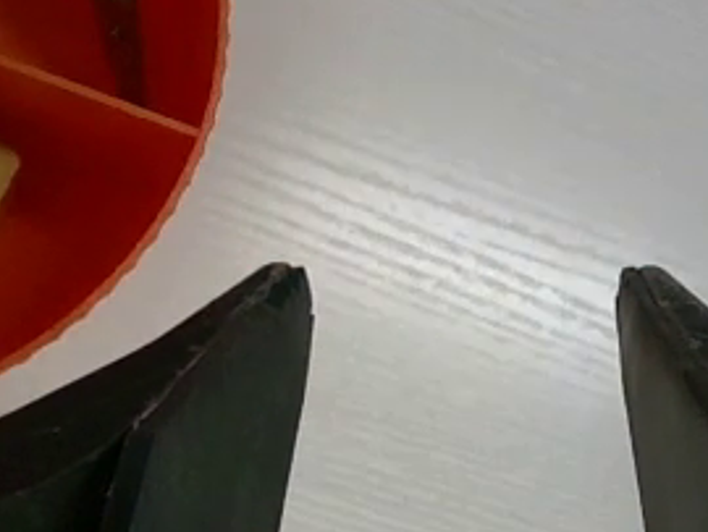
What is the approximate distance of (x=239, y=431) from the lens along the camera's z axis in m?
0.12

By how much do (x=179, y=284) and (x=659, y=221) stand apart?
0.15 meters

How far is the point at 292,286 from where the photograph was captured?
14.1 centimetres

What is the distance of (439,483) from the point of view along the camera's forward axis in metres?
0.29

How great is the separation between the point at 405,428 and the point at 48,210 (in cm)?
11.4

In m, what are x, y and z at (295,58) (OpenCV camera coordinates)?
(-0.016, -0.059, 0.292)

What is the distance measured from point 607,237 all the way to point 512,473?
78 millimetres

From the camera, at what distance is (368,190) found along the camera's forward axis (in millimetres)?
295

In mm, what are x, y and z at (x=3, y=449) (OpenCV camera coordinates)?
(-27, 14, 88)

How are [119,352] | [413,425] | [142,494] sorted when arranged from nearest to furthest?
[142,494]
[119,352]
[413,425]

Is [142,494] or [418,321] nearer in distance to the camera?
[142,494]

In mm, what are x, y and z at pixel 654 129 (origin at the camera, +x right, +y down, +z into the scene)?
(98, -44, 324)

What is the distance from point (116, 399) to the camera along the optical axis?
0.10m

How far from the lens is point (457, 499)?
0.29m

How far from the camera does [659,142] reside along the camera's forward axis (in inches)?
12.79

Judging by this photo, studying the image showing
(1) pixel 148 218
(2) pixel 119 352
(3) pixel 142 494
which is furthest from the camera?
(2) pixel 119 352

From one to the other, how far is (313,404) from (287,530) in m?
0.03

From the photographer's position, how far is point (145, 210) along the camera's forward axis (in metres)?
0.20

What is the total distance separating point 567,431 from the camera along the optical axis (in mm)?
307

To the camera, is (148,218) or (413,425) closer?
(148,218)

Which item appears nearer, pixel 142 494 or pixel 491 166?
pixel 142 494
